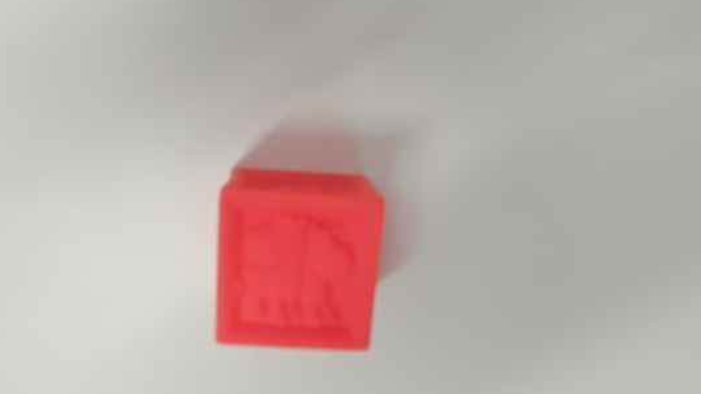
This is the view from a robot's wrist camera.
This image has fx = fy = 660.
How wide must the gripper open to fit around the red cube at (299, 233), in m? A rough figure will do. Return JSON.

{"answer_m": 0.05}

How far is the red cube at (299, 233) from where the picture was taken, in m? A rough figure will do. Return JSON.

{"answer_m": 0.22}

